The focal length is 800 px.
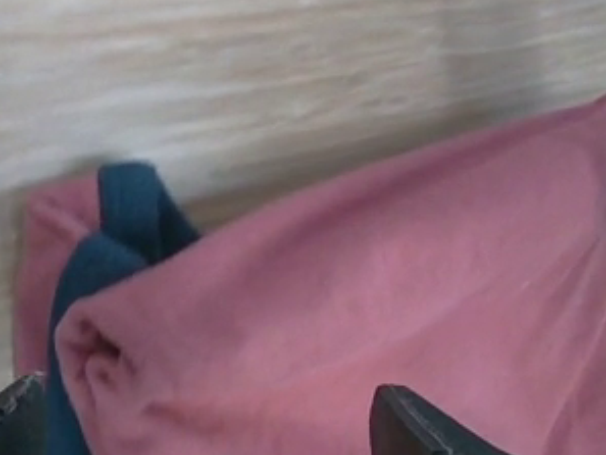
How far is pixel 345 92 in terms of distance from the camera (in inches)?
11.18

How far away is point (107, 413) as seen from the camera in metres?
0.190

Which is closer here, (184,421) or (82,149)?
(184,421)

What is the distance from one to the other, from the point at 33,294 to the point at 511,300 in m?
0.172

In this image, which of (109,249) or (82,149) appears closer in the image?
(109,249)

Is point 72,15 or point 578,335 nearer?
point 72,15

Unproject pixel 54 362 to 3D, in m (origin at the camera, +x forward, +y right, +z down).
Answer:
(0.210, -0.067, 0.036)

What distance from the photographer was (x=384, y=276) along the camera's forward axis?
0.756 feet

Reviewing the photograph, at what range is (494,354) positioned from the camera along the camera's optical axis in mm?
302

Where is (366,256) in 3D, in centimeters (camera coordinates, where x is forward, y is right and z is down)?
(22.8, 1.7, 0.8)

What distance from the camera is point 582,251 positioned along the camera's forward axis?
12.12 inches

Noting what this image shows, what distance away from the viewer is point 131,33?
0.776 feet

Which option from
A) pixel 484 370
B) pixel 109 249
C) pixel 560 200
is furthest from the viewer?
pixel 484 370

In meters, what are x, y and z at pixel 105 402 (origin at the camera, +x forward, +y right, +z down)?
(0.189, -0.048, 0.043)

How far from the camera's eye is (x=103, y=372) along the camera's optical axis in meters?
0.189

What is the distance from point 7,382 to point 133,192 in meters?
0.065

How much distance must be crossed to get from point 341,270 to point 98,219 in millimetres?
68

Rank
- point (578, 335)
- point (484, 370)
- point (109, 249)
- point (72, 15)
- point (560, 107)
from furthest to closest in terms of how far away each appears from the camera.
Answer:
point (560, 107), point (578, 335), point (484, 370), point (72, 15), point (109, 249)

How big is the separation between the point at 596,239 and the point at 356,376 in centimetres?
11.2

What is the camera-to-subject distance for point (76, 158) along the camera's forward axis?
0.228 m

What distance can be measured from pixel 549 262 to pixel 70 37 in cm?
17.8

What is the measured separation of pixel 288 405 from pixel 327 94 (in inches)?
4.25

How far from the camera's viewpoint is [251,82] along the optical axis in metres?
0.262
